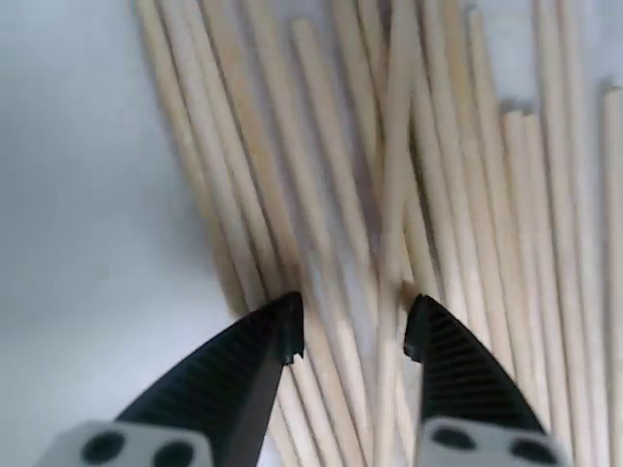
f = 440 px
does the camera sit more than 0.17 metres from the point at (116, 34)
No.

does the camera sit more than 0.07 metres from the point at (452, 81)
Yes.

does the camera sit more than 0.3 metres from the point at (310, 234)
No.

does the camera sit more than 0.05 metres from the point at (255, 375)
Yes.

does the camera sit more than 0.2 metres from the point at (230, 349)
No.

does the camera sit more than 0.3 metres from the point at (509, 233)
No.

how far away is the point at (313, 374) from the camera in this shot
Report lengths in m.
0.142

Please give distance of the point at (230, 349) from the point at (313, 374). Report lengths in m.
0.047

